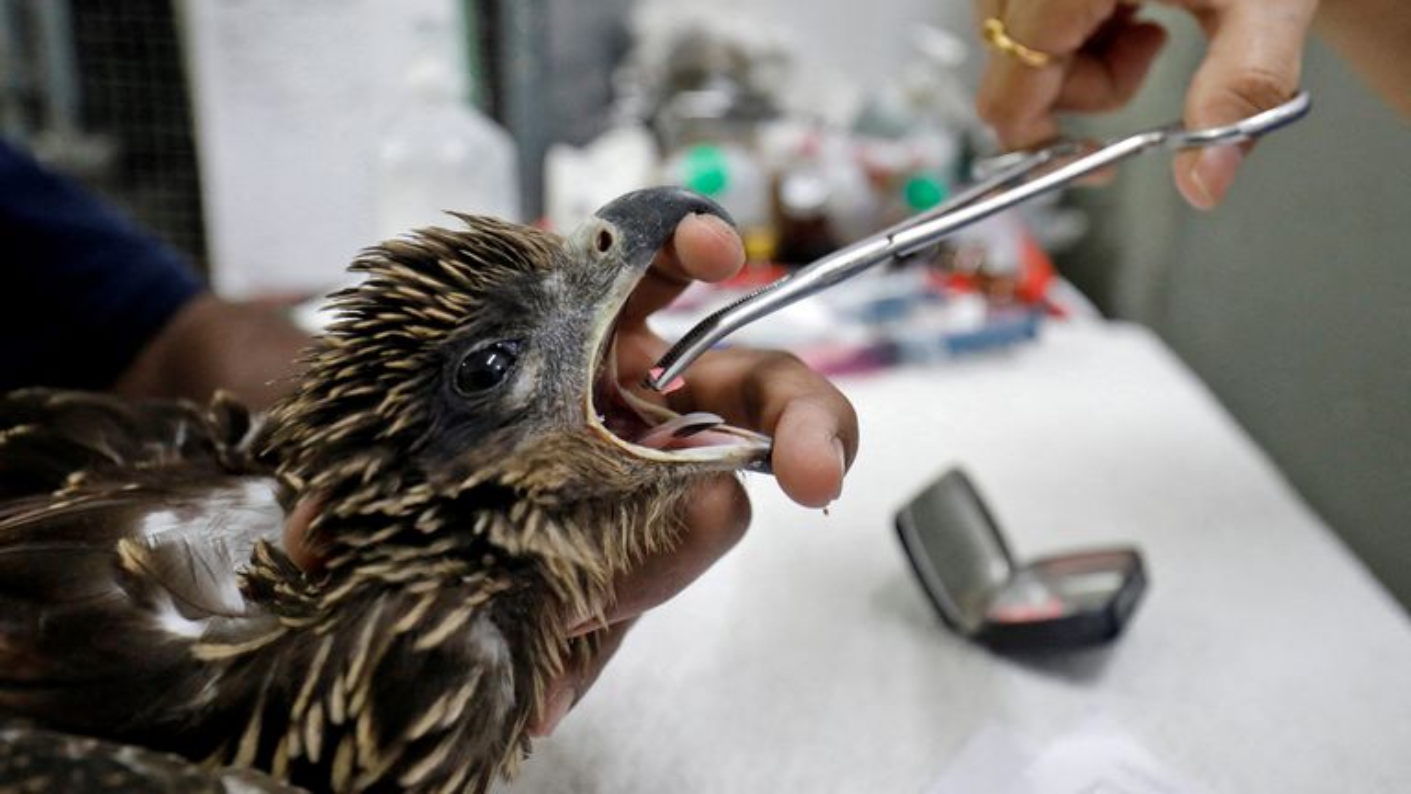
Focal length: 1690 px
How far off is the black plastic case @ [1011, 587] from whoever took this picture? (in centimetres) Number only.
47.0
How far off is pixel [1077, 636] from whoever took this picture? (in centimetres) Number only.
44.2
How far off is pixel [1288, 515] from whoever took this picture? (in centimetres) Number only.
51.1
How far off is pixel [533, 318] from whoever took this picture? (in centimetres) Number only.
34.4
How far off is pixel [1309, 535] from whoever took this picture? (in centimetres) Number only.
50.1
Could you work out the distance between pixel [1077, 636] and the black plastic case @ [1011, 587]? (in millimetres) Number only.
33
